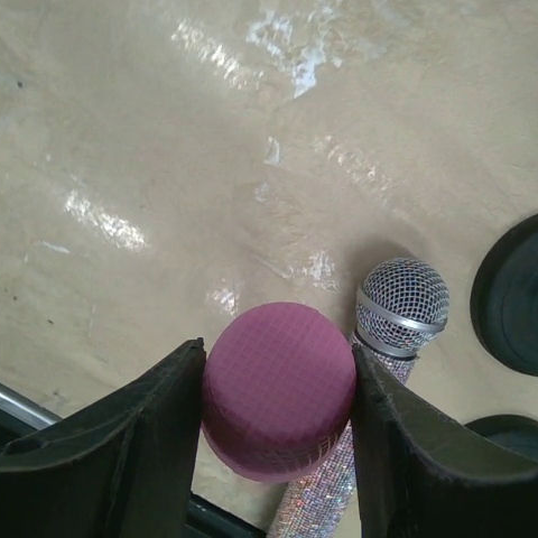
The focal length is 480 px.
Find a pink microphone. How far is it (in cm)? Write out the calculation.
Position in the image: (278, 381)
Edge pixels: (279, 303), (279, 481)
Size in the image = 481 - 303 = 178 px
Real size ≈ 4.8 cm
Distance = focal length · real size / size in the image = 480 · 4.8 / 178 = 12.9 cm
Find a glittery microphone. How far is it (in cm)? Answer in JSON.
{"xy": [404, 291], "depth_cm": 25.1}
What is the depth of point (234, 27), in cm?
24.3
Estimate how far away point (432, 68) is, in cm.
25.8
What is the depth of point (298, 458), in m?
0.123
